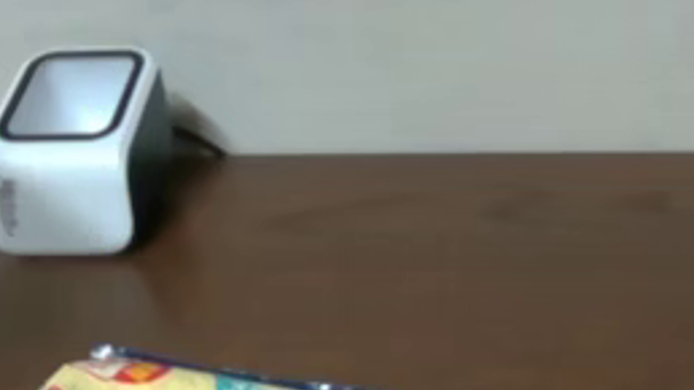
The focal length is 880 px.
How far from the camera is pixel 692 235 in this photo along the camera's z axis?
481 mm

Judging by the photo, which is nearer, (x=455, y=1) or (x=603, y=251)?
(x=603, y=251)

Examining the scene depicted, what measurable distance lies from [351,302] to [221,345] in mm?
69

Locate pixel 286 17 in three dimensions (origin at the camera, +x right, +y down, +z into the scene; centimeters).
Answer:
(-3.6, -11.4, 59.5)

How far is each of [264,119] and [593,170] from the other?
0.229 metres

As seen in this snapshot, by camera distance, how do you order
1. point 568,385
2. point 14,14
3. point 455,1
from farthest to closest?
point 14,14 > point 455,1 > point 568,385

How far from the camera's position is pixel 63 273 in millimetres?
505

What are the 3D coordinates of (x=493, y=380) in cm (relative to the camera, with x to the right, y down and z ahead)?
(6.6, 8.3, 38.0)

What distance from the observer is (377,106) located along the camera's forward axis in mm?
612

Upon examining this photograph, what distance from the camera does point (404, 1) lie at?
0.579m

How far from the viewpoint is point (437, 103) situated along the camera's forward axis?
0.604 meters

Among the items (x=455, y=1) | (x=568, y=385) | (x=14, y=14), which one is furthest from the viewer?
(x=14, y=14)

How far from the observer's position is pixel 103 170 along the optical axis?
495 mm

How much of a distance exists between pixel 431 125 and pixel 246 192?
0.444ft

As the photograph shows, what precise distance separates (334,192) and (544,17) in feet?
0.581

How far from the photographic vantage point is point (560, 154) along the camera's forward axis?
1.963ft

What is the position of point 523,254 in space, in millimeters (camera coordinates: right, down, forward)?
(99, 33, 479)

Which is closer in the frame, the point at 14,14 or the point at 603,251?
the point at 603,251

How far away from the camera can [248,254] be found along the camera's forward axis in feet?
1.660

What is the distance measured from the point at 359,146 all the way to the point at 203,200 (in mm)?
118

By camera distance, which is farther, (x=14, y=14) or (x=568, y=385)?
(x=14, y=14)

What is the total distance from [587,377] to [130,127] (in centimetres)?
29.0

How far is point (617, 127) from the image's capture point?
591 millimetres
